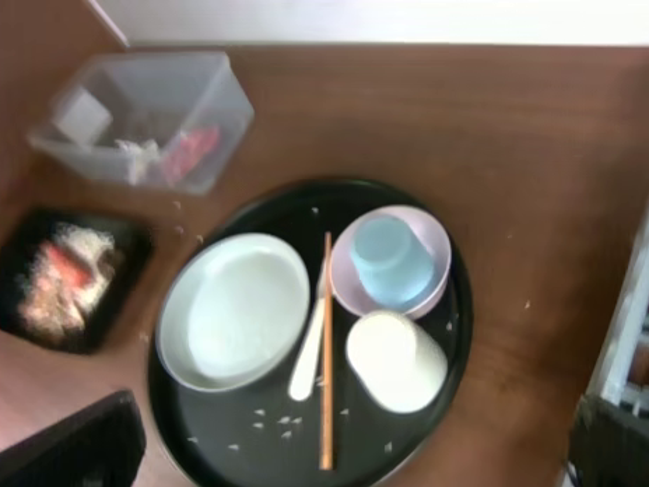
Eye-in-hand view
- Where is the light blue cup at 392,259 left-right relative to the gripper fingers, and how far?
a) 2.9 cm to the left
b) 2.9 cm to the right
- b
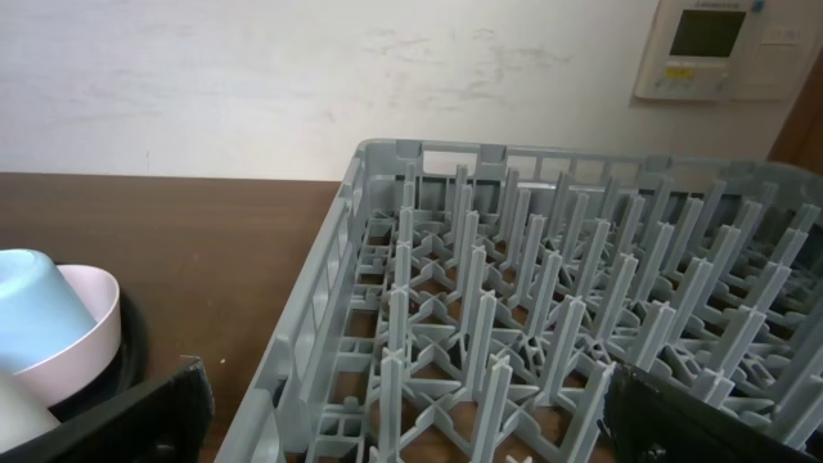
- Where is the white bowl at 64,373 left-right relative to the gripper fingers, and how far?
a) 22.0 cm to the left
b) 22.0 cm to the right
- a
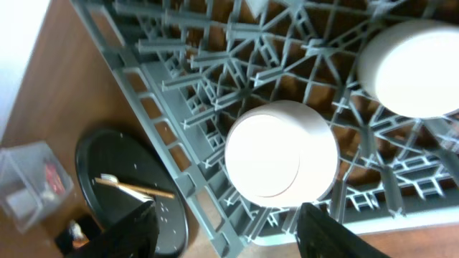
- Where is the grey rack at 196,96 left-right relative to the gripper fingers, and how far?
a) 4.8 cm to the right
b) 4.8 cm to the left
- b
